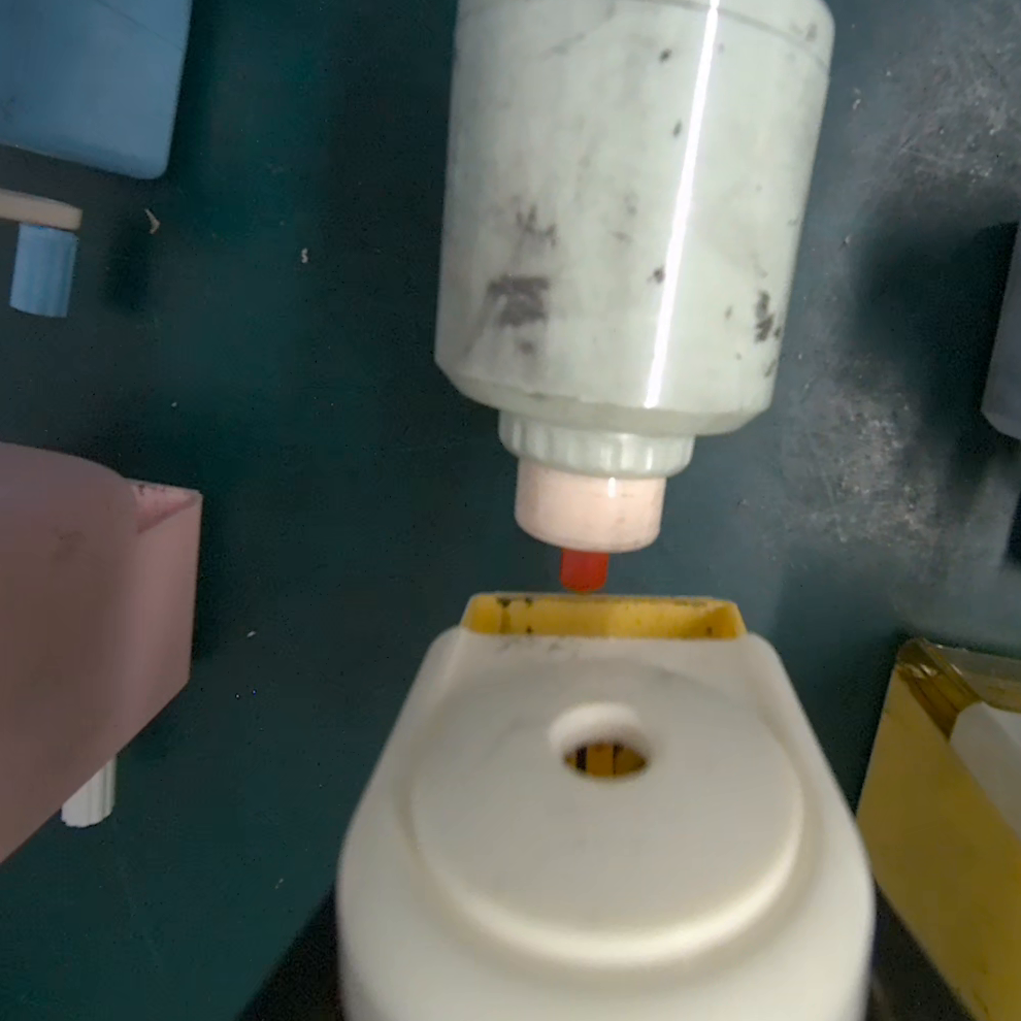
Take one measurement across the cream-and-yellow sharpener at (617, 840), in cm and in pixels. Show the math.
Actual size: about 4.9 cm
Edge pixels: (344, 840), (860, 840)
Size in the image = 860 - 344 = 516 px
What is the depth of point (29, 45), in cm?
12.1
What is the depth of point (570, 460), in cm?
10.6
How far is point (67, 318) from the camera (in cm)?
17.7
